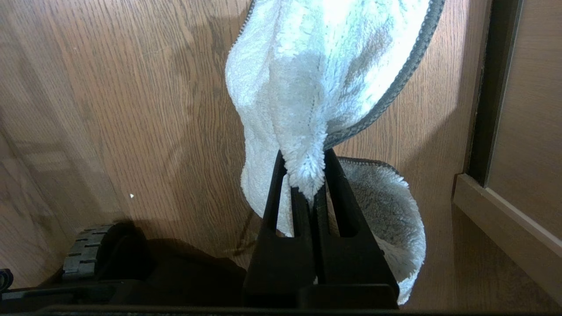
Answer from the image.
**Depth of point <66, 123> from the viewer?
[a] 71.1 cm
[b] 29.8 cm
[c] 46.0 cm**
c

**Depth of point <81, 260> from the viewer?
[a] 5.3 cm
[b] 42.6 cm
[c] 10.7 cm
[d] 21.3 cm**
b

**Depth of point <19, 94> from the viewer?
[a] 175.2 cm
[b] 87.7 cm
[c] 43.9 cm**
c

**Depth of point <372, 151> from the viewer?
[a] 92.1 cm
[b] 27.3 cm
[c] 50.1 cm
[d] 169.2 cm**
c

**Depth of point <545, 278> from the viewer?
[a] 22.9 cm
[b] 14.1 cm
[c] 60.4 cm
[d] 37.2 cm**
d

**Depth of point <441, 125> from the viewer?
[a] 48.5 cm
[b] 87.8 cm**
a

